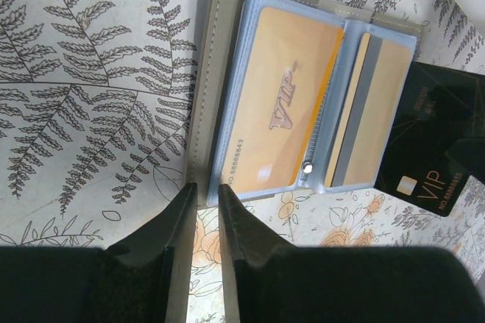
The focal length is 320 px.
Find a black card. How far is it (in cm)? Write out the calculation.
Location: (444, 124)
Edges: (420, 207), (465, 72)
Size in the image = sqrt((465 - 420)**2 + (207 - 72)**2) = 142 px
Actual size ~ 8.5 cm
Depth = focal length * actual size / size in the image = 320 * 8.5 / 142 = 19.2 cm
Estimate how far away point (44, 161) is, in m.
0.115
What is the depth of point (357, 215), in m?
0.246
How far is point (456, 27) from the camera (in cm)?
22.6
